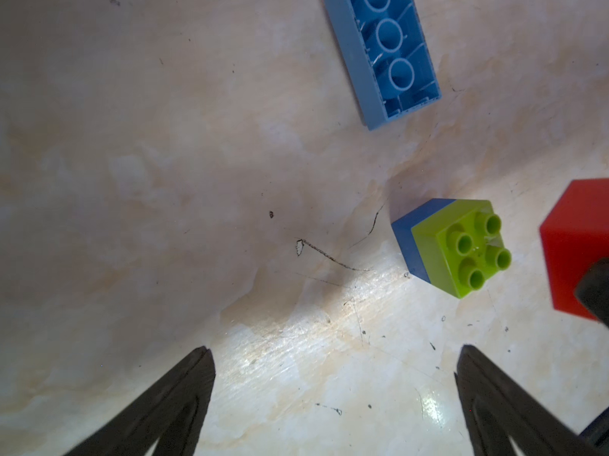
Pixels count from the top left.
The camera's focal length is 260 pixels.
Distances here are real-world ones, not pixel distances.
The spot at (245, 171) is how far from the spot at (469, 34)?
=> 14.9cm
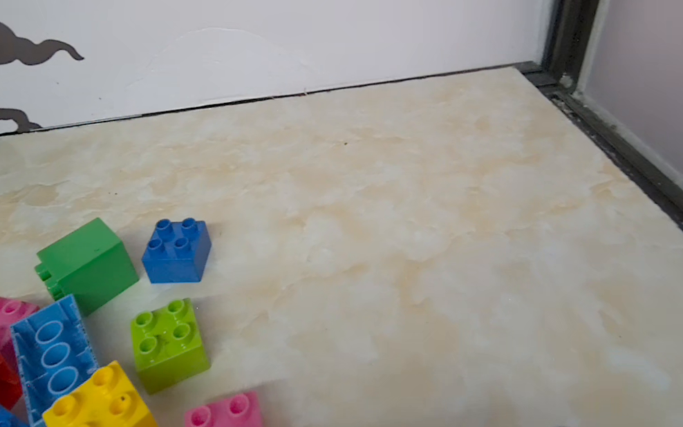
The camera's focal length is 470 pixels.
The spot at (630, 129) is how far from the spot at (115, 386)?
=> 46.2cm
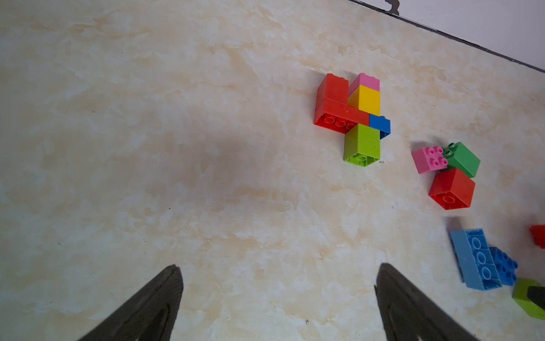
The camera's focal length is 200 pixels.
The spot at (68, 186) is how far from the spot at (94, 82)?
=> 11.0cm
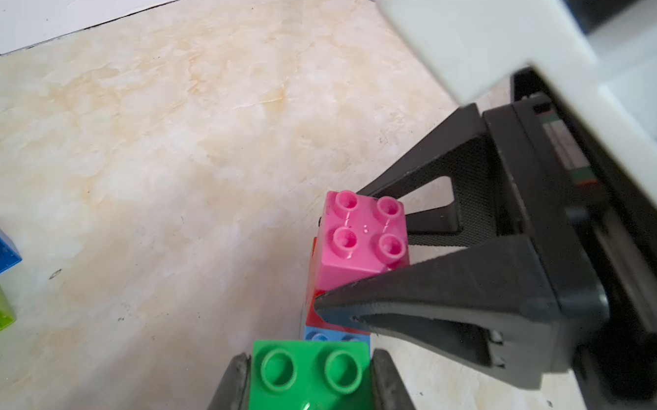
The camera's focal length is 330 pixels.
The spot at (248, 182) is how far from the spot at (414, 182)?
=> 18.3cm
